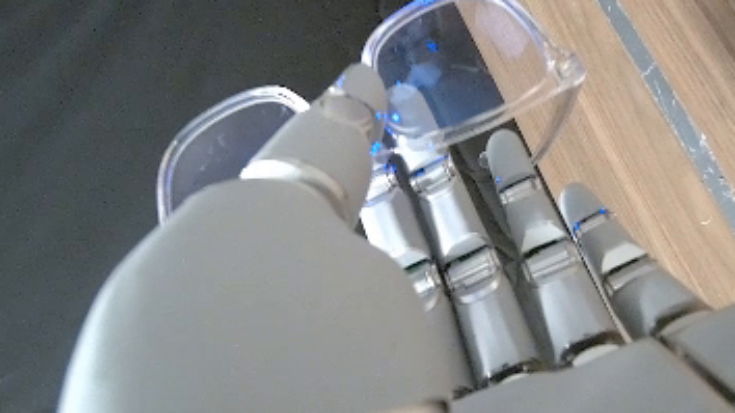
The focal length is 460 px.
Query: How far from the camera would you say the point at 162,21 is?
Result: Maybe 75.4 cm.
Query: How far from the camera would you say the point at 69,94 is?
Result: Maybe 74.2 cm.
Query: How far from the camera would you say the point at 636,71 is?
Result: Maybe 30.9 cm.
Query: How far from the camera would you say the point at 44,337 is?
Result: Maybe 60.6 cm.
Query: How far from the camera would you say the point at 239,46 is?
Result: Maybe 70.2 cm.
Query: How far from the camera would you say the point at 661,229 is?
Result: Maybe 33.5 cm.
